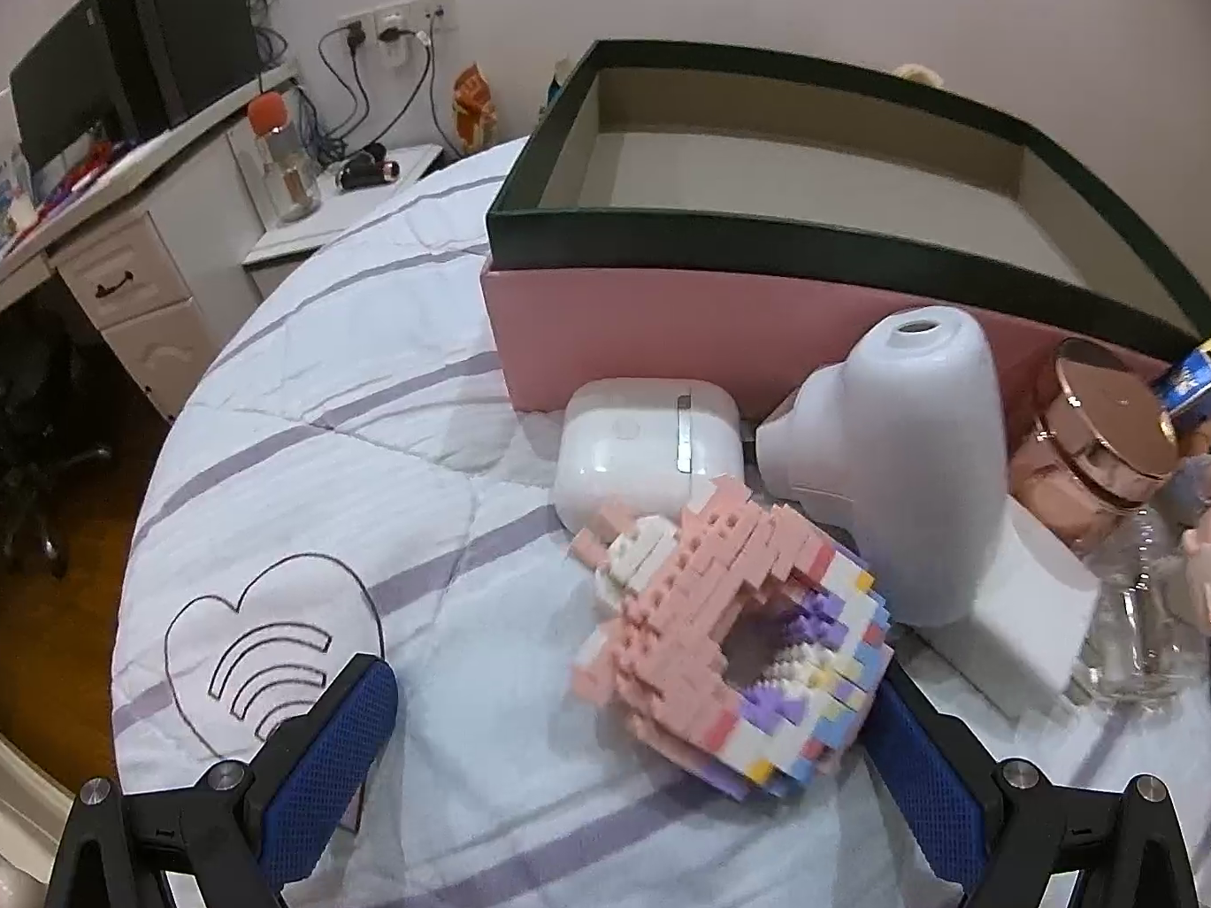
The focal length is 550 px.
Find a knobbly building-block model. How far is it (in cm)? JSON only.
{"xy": [720, 628], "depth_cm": 8.9}
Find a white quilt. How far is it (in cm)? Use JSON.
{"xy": [472, 540], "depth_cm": 12.3}
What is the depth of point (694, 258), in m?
0.108
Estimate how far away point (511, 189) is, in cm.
11.0
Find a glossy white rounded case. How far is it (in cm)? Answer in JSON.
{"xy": [645, 451], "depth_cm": 11.8}
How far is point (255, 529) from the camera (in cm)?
12.3
